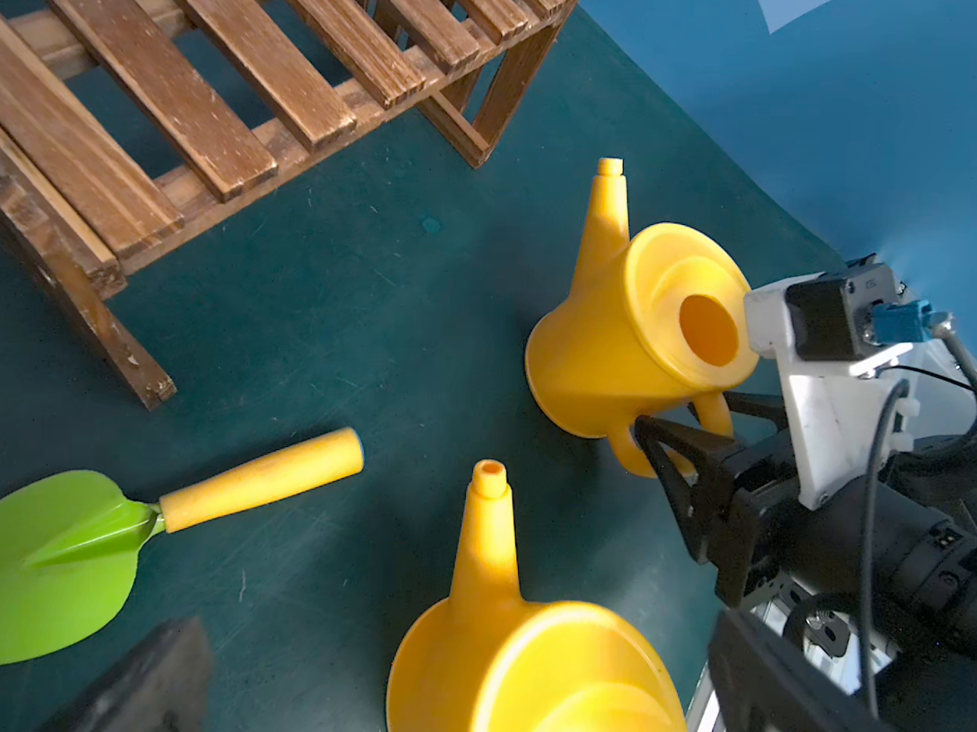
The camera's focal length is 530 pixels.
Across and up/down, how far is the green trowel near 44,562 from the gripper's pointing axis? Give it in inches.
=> 6.9 in to the left, then 4.0 in down.
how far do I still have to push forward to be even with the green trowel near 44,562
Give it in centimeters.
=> 9.1 cm.
